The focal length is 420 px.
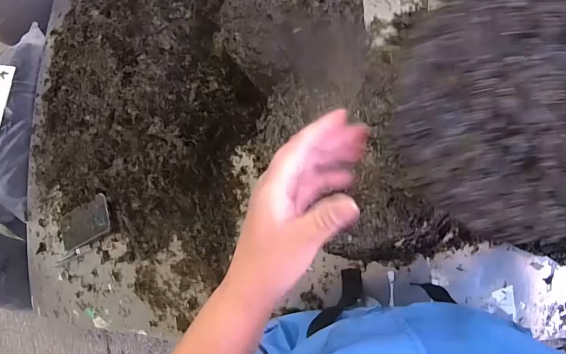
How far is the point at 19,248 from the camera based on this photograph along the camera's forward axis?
87.9 centimetres

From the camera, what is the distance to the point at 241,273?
283 millimetres

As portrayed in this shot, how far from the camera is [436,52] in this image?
254 mm

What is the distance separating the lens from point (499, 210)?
0.849ft

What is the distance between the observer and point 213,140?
2.291 feet

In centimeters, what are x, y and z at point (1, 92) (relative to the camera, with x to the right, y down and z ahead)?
(-65.6, -19.2, 79.1)

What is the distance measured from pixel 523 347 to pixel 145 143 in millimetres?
650

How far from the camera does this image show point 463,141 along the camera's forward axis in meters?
0.259

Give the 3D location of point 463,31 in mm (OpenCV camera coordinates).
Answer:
(118, -98, 248)

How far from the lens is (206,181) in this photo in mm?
710

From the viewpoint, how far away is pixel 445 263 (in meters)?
0.603

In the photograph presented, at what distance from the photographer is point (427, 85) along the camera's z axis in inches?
10.21

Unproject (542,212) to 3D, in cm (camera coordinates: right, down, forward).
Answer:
(18.0, 2.5, 25.0)

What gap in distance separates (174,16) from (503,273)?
2.408 feet
